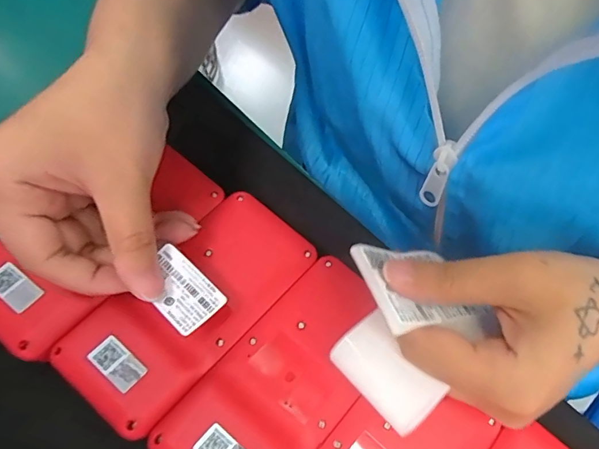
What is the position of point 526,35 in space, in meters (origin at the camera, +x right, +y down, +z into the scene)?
(0.089, -0.074, 0.165)

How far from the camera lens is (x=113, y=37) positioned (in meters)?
0.22

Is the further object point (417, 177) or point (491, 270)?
point (417, 177)

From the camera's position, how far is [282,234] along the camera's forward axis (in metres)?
0.25

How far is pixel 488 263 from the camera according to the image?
161mm

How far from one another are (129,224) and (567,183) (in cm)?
18.2

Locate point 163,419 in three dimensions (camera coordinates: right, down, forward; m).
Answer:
(-0.059, 0.088, 0.207)

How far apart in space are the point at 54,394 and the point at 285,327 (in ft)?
0.52

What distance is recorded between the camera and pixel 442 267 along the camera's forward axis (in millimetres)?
168

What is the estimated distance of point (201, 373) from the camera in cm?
21.6

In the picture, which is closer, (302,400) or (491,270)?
(491,270)

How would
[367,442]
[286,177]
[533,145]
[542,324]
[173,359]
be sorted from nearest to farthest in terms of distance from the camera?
[542,324]
[533,145]
[367,442]
[173,359]
[286,177]

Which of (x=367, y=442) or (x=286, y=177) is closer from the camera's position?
(x=367, y=442)

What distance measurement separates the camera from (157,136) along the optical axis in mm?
219

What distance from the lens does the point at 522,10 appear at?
0.16 meters

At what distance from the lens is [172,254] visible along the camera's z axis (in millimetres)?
221

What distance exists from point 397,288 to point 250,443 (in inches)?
3.81

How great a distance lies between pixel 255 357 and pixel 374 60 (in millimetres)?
147

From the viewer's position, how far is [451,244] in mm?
223

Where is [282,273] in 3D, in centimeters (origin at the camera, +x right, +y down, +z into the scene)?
(-0.7, 2.6, 23.8)

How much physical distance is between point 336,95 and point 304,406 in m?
0.16

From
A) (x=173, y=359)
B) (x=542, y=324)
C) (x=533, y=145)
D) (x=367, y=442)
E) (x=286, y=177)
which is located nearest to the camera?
(x=542, y=324)

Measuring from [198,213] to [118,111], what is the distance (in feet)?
0.23
